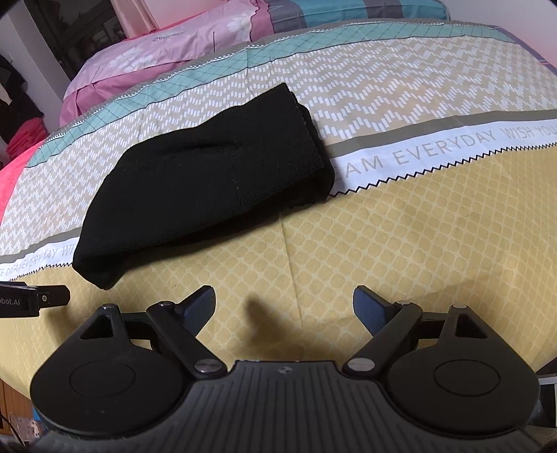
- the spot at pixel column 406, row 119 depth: 26 centimetres
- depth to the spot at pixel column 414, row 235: 19 centimetres
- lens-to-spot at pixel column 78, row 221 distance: 30 centimetres
